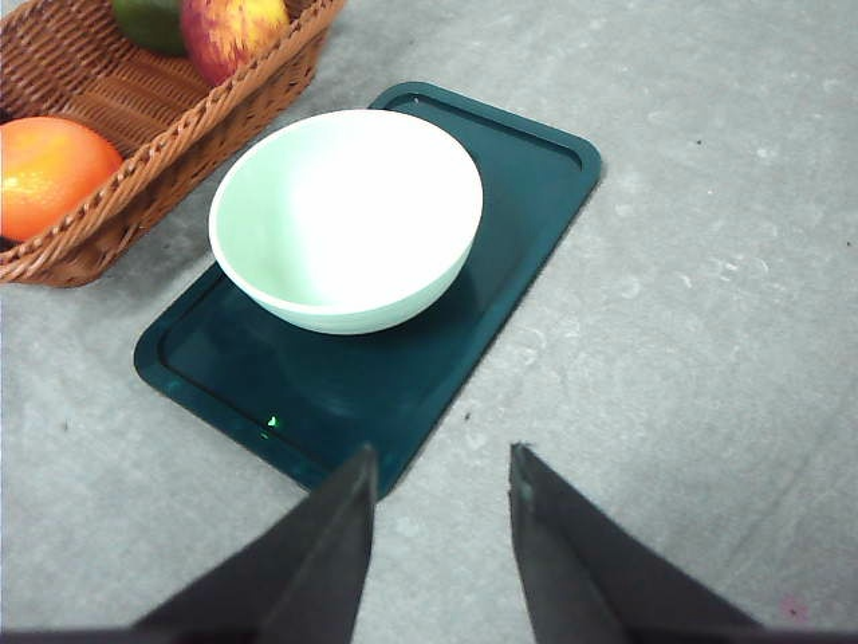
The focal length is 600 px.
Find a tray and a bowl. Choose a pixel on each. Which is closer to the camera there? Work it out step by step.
Tray: at (302, 396), depth ≈ 31.0 cm
Bowl: at (343, 220), depth ≈ 35.1 cm
Compare the depths: 31.0 < 35.1
Answer: tray
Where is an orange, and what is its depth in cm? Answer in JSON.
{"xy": [55, 161], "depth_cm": 32.0}
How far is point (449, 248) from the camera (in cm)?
31.5
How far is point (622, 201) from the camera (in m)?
0.369
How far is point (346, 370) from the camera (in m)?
0.316
